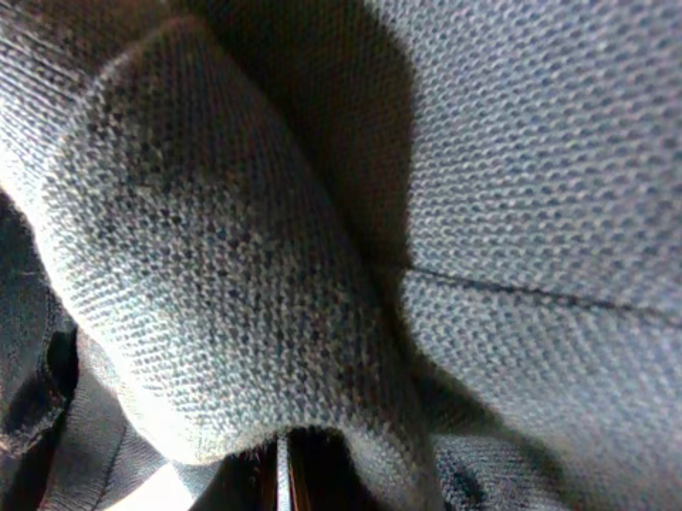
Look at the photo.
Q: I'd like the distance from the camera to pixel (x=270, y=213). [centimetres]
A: 6.1cm
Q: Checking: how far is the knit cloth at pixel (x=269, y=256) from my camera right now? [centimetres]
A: 6.1cm
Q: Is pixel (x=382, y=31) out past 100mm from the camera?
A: Nope
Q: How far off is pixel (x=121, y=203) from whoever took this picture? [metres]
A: 0.058m
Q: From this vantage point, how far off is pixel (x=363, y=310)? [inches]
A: 2.5in
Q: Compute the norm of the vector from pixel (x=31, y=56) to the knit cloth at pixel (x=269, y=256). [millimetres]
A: 41mm
